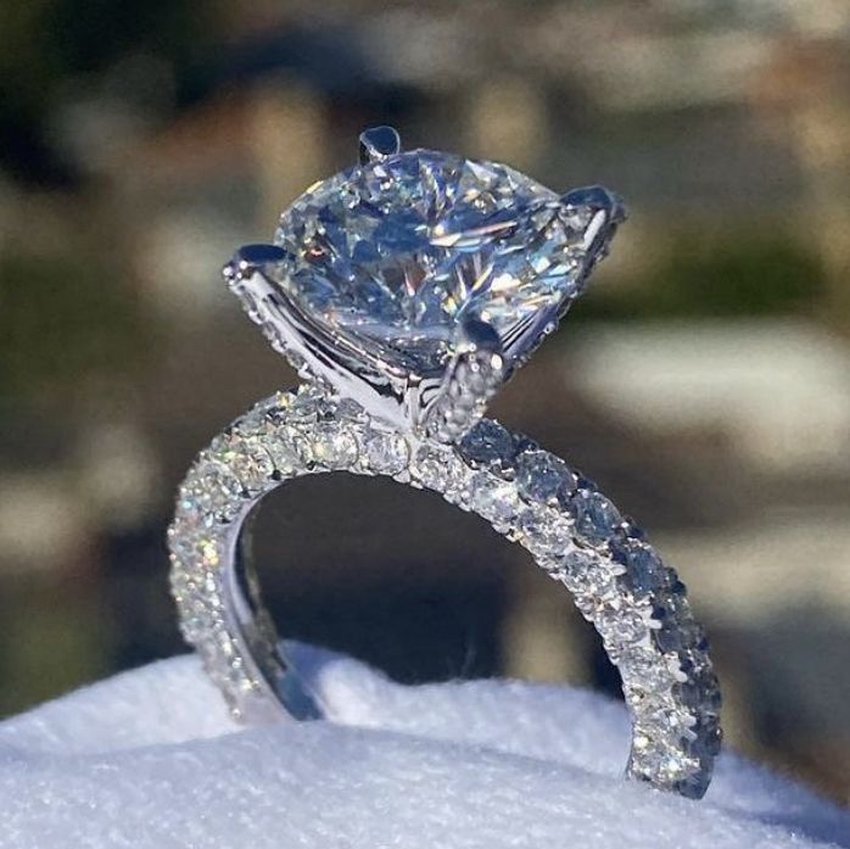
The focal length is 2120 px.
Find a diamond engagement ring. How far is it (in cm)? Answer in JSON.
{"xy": [412, 414], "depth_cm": 7.6}
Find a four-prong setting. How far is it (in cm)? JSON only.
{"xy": [423, 280], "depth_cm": 7.5}
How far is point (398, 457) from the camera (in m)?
0.079
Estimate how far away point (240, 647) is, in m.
0.087
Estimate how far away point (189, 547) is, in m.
0.086
